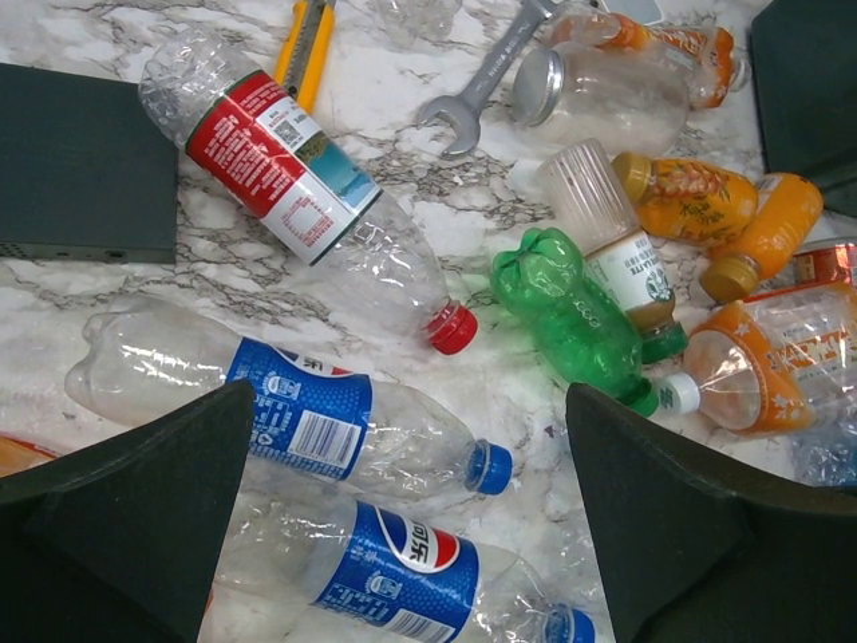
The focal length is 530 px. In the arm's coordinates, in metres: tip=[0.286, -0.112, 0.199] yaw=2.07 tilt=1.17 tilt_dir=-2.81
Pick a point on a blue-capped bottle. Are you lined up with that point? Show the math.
Blue-capped bottle: at (331, 422)
Going straight down, the gripper lands at: (326, 428)
Gap right in the image ≈ 0.003 m
Gap up in the image ≈ 0.003 m
Image right, in the arm's axes = (cos(yaw), sin(yaw)) = (cos(2.07), sin(2.07)) = (-0.479, 0.878)
Image up, in the arm's axes = (-sin(yaw), cos(yaw)) = (-0.878, -0.479)
Move = gap right · image right + gap up · image up = 0.003 · (-0.479, 0.878) + 0.003 · (-0.878, -0.479) = (-0.004, 0.001) m
Target = tip + move = (0.286, -0.112) + (-0.004, 0.001) = (0.282, -0.111) m
Length of the move = √((-0.004)² + 0.001²) = 0.004 m
Lined up (within 0.02 m)? 0.004 < 0.02, so yes
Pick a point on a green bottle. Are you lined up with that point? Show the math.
Green bottle: at (581, 328)
Going straight down, the gripper lands at: (326, 428)
Gap right in the image ≈ 0.162 m
Gap up in the image ≈ 0.069 m
Image right, in the arm's axes = (cos(yaw), sin(yaw)) = (cos(2.07), sin(2.07)) = (-0.479, 0.878)
Image up, in the arm's axes = (-sin(yaw), cos(yaw)) = (-0.878, -0.479)
Move = gap right · image right + gap up · image up = 0.162 · (-0.479, 0.878) + 0.069 · (-0.878, -0.479) = (-0.138, 0.109) m
Target = tip + move = (0.286, -0.112) + (-0.138, 0.109) = (0.148, -0.003) m
Length of the move = √((-0.138)² + 0.109²) = 0.176 m
Lined up (within 0.02 m)? 0.176 ≥ 0.02, so no
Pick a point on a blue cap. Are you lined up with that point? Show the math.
Blue cap: at (489, 468)
Going straight down, the gripper lands at: (326, 428)
Gap right in the image ≈ 0.099 m
Gap up in the image ≈ -0.019 m
Image right, in the arm's axes = (cos(yaw), sin(yaw)) = (cos(2.07), sin(2.07)) = (-0.479, 0.878)
Image up, in the arm's axes = (-sin(yaw), cos(yaw)) = (-0.878, -0.479)
Move = gap right · image right + gap up · image up = 0.099 · (-0.479, 0.878) + (-0.019) · (-0.878, -0.479) = (-0.031, 0.096) m
Target = tip + move = (0.286, -0.112) + (-0.031, 0.096) = (0.255, -0.016) m
Length of the move = √((-0.031)² + 0.096²) = 0.101 m
Lined up (within 0.02 m)? 0.101 ≥ 0.02, so no
